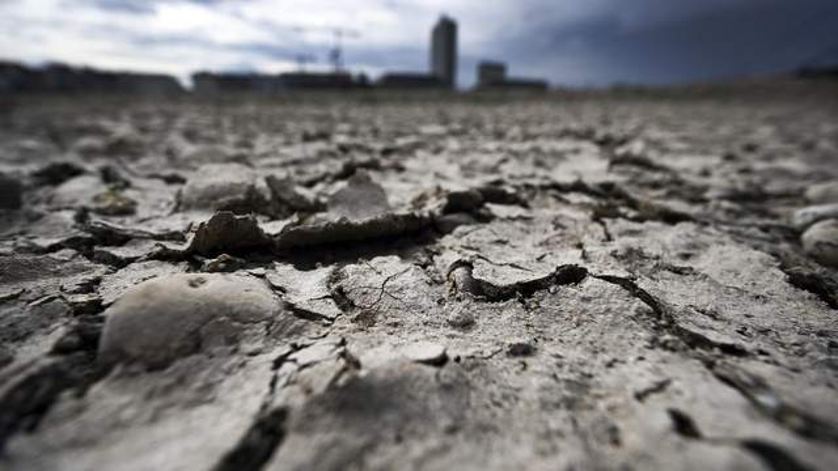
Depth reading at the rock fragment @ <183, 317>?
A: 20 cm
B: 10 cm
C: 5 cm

A

